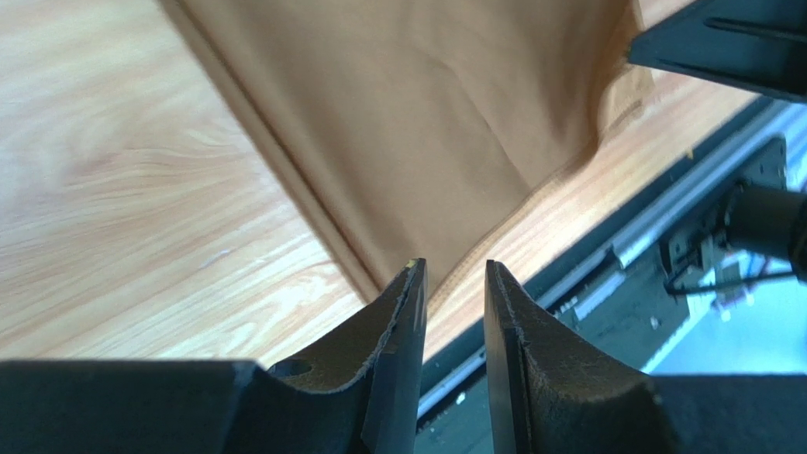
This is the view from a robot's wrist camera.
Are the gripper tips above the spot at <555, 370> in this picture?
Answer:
Yes.
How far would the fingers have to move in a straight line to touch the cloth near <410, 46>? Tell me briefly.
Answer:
Right now, the cloth near <410, 46> is 13.7 centimeters from the gripper tips.
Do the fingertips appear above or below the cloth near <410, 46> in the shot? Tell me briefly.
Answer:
The fingertips appear below the cloth near <410, 46> in the shot.
